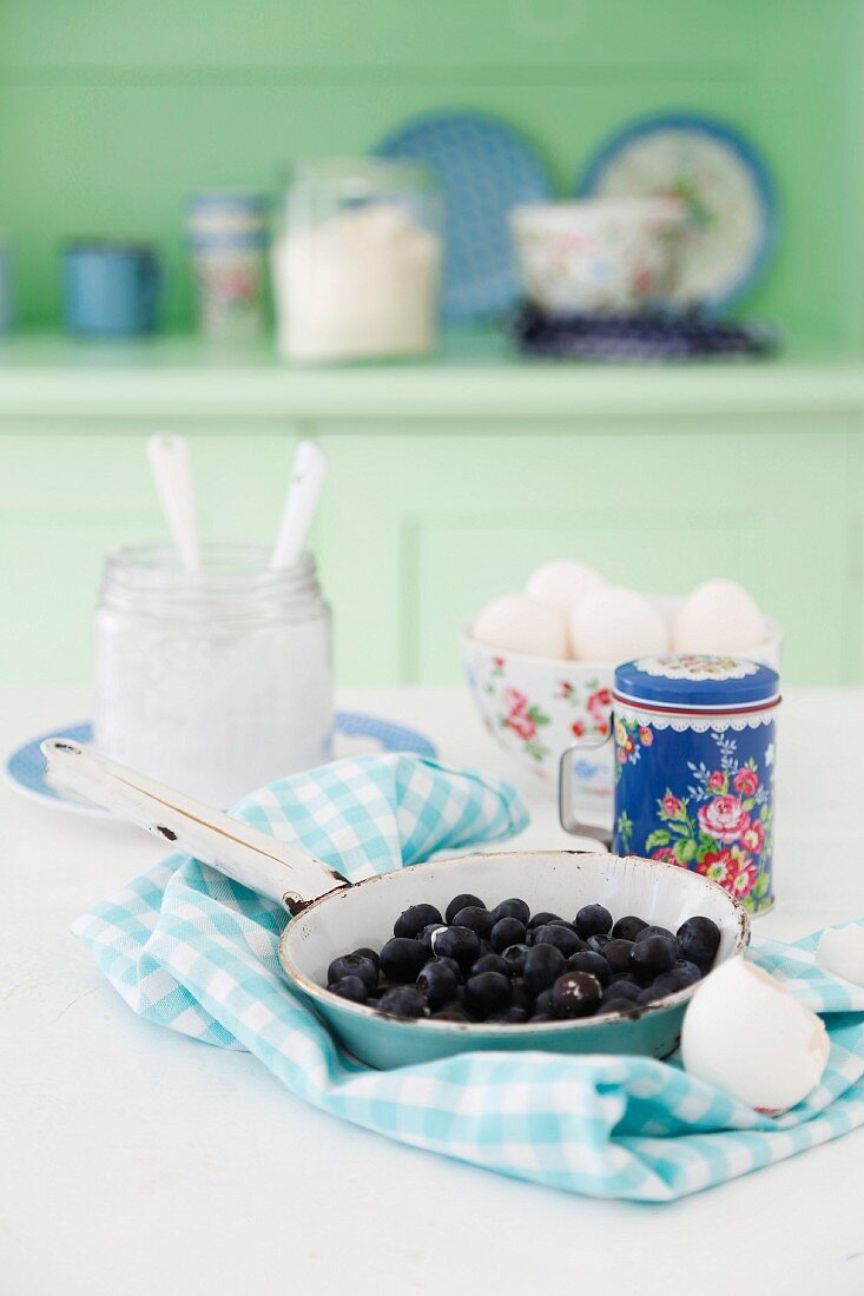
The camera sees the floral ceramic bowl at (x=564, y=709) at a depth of one hundred eight centimetres.
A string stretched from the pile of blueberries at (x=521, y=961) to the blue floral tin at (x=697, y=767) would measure fifteen centimetres.
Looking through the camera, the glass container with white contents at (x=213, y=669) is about one hundred seven centimetres away.
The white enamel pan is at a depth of eighty-seven centimetres.
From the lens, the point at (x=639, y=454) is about one hundred eighty-seven centimetres away.
